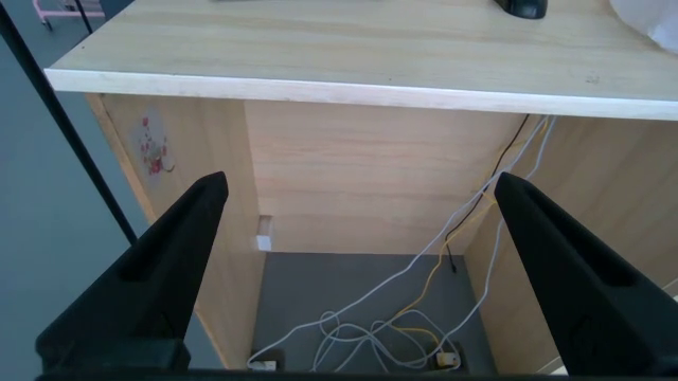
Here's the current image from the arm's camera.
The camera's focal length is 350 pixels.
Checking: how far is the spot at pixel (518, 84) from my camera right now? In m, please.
0.317 m.
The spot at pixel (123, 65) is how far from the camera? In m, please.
0.301 m.
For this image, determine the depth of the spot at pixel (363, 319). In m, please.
1.175 m.
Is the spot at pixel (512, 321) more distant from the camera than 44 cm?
Yes.
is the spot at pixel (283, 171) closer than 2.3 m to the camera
Yes.
